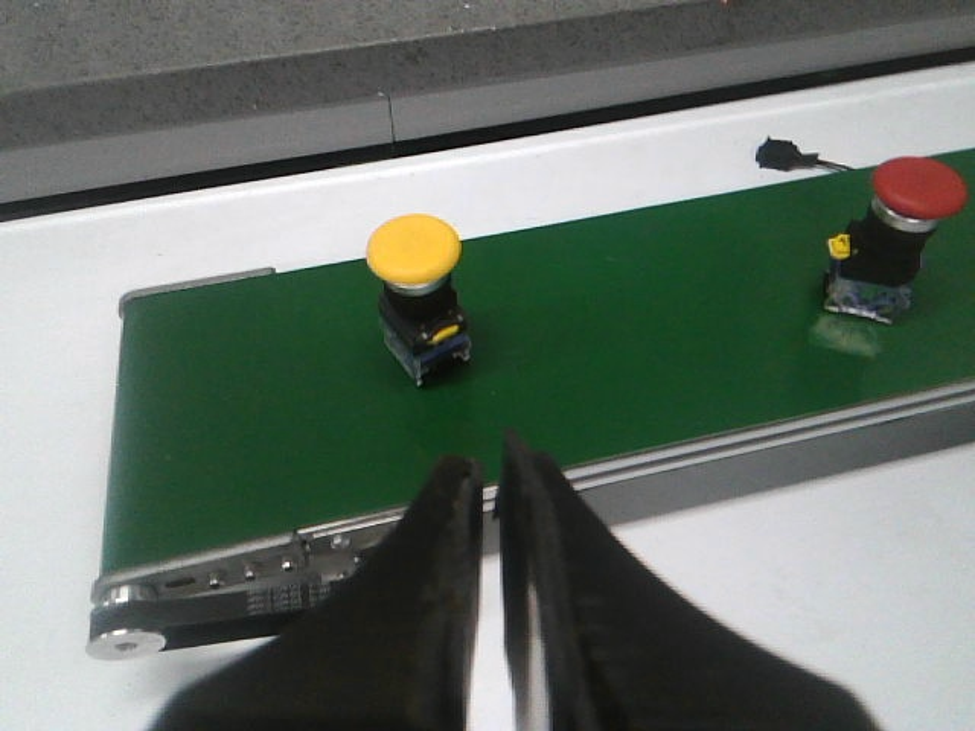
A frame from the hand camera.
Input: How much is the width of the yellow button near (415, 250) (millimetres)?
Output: 38 mm
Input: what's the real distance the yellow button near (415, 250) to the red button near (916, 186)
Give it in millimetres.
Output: 220 mm
